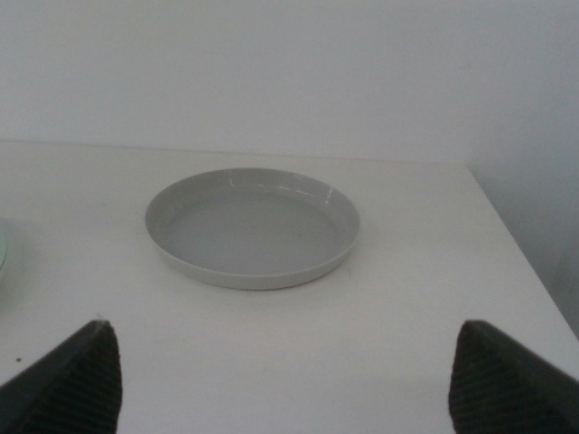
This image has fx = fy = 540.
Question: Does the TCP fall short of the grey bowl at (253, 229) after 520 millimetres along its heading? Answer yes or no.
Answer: No

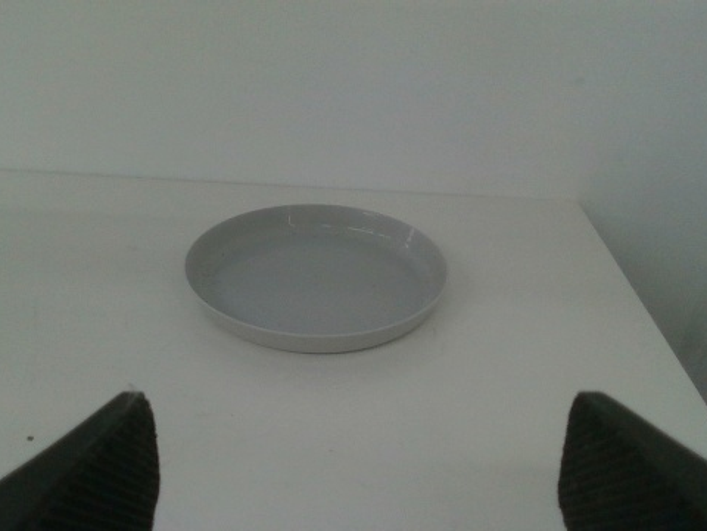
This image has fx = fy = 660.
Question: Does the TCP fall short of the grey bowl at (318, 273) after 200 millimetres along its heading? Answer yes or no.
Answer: Yes

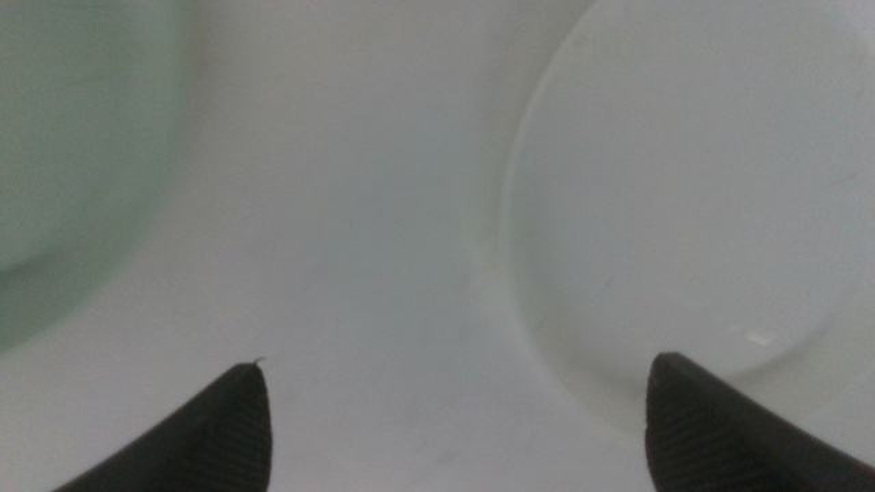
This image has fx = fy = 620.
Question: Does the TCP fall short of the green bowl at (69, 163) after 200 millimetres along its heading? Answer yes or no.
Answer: No

